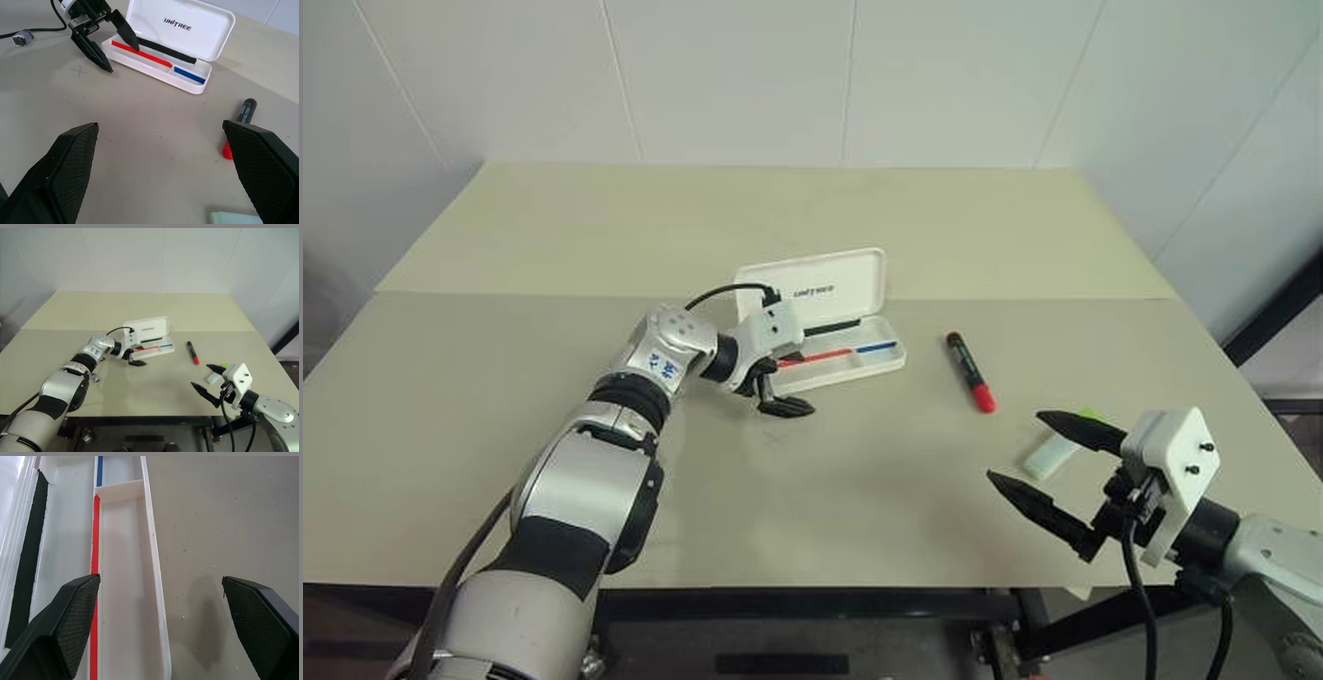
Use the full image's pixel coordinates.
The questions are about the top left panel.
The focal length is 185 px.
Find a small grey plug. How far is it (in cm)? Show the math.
Position in the image: (21, 37)
Endpoints: (13, 42), (31, 33)
Apparent span = √((31 − 13)² + (42 − 33)²) = 20 px
Physical span ≈ 3.4 cm
Distance from the camera = focal length × physical span ÷ apparent span = 185 × 3.4 ÷ 20 = 31.4 cm
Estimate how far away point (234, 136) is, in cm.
9.1
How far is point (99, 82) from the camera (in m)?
0.280
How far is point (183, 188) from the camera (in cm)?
18.7
